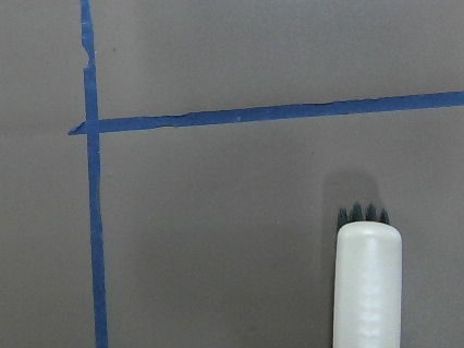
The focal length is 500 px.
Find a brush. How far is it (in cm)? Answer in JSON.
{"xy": [368, 246], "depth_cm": 30.5}
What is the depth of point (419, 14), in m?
0.360
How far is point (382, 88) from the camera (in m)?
0.361
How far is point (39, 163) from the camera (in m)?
0.387
